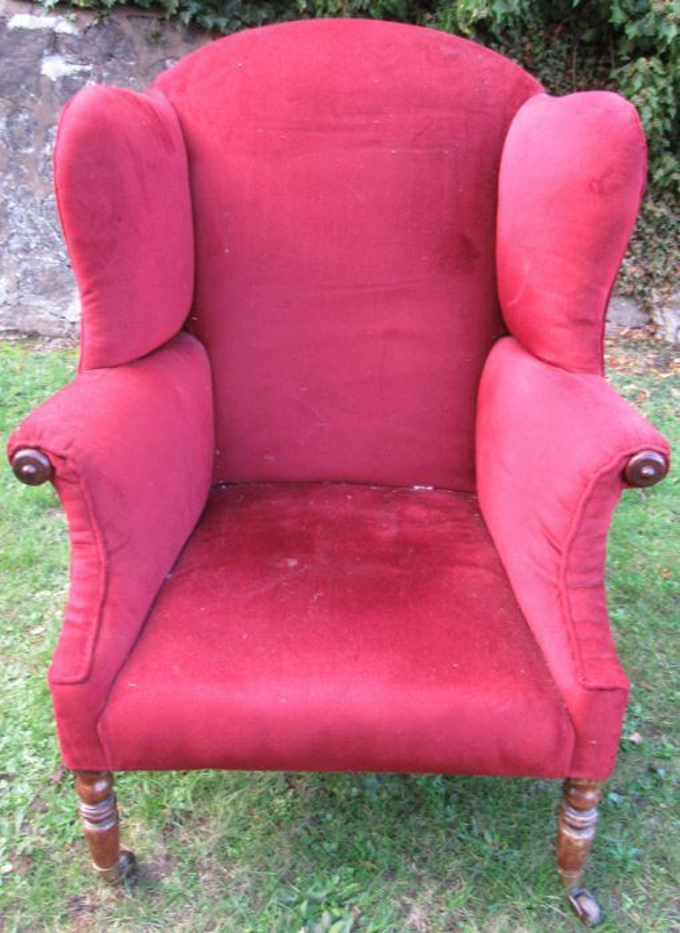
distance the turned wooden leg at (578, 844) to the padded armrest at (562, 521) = 0.4m
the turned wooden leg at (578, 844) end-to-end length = 0.2m
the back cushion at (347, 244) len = 0.7m
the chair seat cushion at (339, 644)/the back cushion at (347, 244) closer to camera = The chair seat cushion
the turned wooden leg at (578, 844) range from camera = 1.6m
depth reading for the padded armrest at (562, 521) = 1.5m
